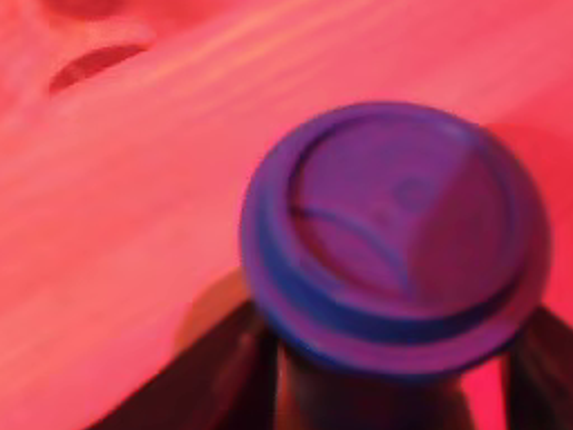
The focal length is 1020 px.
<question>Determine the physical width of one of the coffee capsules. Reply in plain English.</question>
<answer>The real-world width of one of the coffee capsules is close to 1.2 inches.</answer>
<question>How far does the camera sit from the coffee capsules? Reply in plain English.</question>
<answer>Seen from the camera, the coffee capsules lie at a depth of 4.0 inches.</answer>
